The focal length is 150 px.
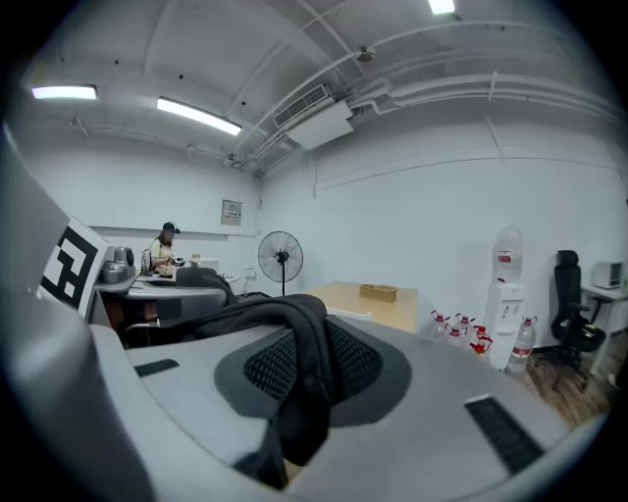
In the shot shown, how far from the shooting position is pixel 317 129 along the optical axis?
1884mm

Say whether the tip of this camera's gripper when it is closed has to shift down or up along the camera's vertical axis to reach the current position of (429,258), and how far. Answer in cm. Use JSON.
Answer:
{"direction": "down", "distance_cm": 8.8}

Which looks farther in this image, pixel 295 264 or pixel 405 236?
pixel 295 264

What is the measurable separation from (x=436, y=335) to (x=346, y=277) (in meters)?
1.310

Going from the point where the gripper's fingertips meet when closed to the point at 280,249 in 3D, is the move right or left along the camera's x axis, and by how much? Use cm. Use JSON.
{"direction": "left", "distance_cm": 57.2}

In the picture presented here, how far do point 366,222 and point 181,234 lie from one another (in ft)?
11.808

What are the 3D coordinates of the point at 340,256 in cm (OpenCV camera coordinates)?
(34.9, 15.9, 218.2)

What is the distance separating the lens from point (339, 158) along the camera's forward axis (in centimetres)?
222.8

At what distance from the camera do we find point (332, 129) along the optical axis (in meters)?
1.876

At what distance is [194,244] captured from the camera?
8.937 ft

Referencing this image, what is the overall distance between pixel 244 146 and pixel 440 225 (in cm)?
371.1

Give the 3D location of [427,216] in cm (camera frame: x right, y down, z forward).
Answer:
(125.4, -33.4, 144.0)

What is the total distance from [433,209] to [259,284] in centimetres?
394.2

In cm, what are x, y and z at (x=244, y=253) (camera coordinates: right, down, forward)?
(-180.3, 19.5, 352.2)

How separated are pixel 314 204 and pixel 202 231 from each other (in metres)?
2.532

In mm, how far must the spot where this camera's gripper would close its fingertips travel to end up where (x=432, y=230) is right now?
1843

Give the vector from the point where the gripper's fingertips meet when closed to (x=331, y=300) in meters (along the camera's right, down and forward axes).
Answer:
(0.131, 0.409, 1.096)

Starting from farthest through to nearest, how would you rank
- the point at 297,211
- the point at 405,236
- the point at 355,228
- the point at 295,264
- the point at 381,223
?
the point at 297,211, the point at 295,264, the point at 355,228, the point at 381,223, the point at 405,236

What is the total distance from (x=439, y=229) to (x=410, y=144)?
115.4 centimetres

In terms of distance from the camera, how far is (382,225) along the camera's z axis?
1.789 m

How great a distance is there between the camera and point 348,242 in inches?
82.55

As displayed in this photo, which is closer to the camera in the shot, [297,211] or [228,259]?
[297,211]

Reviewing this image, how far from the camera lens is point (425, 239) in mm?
1454

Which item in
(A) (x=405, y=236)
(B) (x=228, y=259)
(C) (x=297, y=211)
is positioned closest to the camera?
(A) (x=405, y=236)

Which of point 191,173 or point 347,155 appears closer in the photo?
point 347,155

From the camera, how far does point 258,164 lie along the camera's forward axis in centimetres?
328.7

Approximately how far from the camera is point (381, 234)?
1.795 meters
